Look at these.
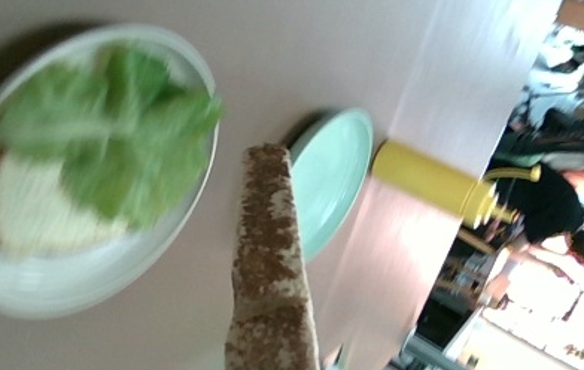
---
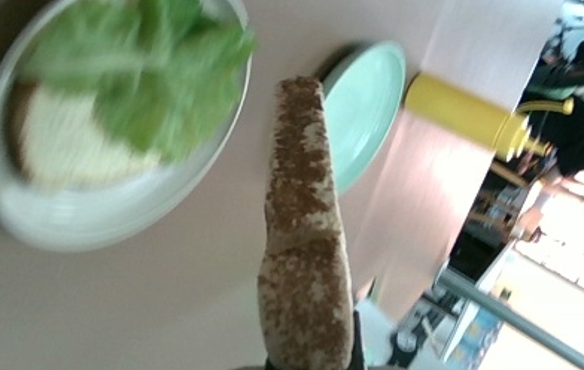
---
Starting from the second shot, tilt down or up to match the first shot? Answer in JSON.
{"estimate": "up"}
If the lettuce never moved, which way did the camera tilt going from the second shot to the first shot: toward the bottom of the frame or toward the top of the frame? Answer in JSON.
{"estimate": "toward the top of the frame"}
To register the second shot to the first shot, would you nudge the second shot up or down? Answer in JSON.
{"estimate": "down"}
